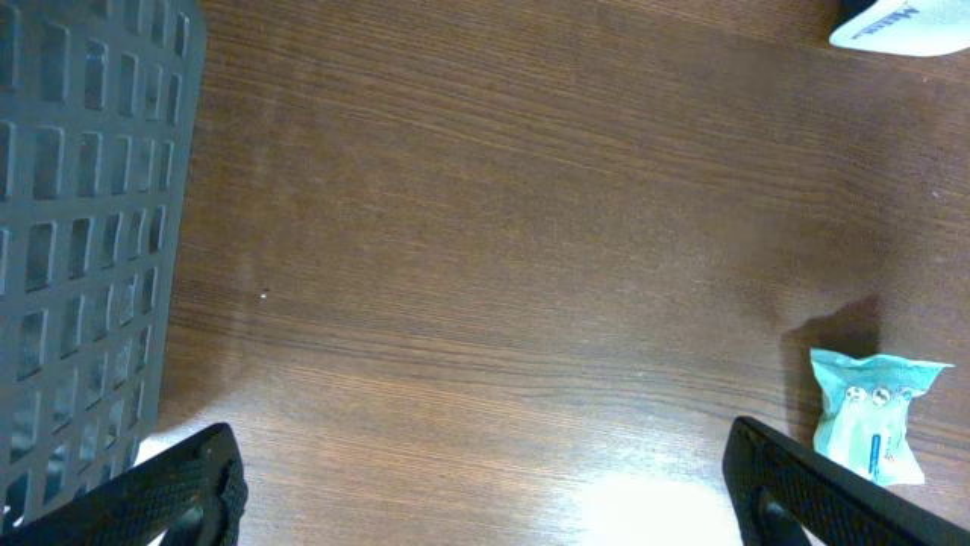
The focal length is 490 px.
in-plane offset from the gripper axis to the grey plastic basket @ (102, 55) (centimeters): 17.0 left / 6.4 up
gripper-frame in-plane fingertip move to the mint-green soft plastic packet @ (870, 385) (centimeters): 27.0 right / 14.9 down
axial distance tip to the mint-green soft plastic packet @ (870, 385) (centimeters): 20.3
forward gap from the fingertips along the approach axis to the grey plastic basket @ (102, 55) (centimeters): 16.5
